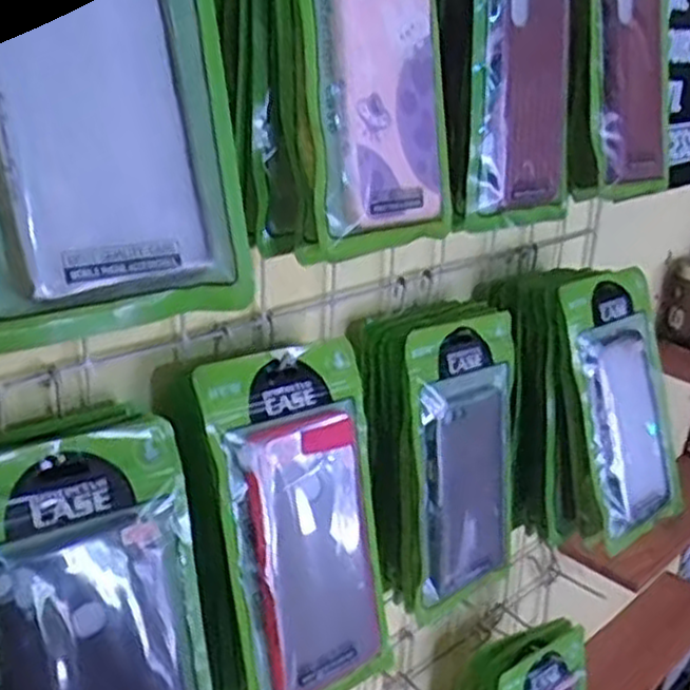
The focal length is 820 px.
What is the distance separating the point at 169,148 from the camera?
318mm

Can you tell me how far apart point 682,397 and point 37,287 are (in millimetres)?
974

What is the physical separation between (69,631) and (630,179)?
1.469ft

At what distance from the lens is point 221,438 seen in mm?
446

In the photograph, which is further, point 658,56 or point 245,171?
point 658,56

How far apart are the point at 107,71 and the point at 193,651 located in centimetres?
28.2

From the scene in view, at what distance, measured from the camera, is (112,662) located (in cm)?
39.3

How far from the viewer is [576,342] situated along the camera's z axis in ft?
1.985

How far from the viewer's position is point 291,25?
1.261ft

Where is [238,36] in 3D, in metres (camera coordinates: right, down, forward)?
(-0.051, -0.149, 0.398)

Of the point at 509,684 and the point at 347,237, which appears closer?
the point at 347,237

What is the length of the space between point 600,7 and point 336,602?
42.1 cm

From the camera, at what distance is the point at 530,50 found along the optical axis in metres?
0.505

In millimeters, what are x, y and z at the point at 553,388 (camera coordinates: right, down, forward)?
(161, 34, 629)

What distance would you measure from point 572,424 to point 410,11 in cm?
34.2

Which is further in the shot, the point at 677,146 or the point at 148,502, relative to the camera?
the point at 677,146

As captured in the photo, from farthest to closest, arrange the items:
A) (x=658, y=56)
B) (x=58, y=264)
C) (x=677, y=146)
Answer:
1. (x=677, y=146)
2. (x=658, y=56)
3. (x=58, y=264)

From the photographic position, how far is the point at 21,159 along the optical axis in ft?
0.933

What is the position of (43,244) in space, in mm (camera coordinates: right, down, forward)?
(-104, -35, 291)

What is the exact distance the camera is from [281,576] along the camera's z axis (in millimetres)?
472

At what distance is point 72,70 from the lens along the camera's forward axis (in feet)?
0.962

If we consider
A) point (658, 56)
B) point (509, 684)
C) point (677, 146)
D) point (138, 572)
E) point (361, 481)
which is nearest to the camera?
point (138, 572)
